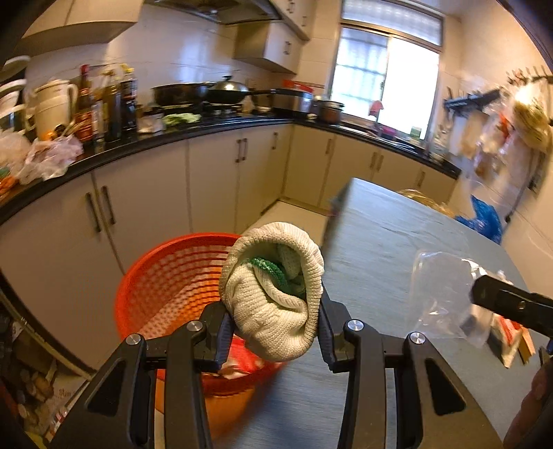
extra depth of the spot at (449, 251) over the spot at (150, 318) ... 13.8 cm
the spot at (422, 159) minus the spot at (278, 357) depth ... 119.9 cm
the spot at (422, 159) to the spot at (150, 318) dist ... 179.6 cm
the spot at (441, 271) camera range ... 29.2 cm
